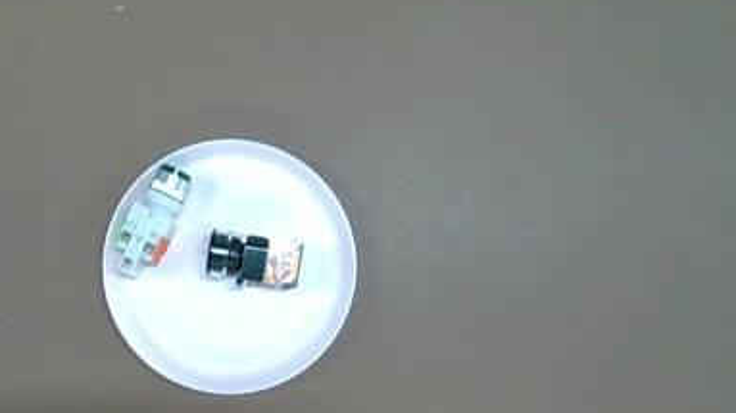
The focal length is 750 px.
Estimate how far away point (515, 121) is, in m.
0.55
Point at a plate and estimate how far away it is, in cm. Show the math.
Location: (214, 337)
Opposite edges: (102, 267), (356, 267)
Size in pixels = 356 - 102 = 254 px
Real size ≈ 18.4 cm
Depth = focal length × real size / size in pixels = 750 × 18.4 / 254 = 54.3 cm
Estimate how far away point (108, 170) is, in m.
0.56
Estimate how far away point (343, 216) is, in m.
0.54
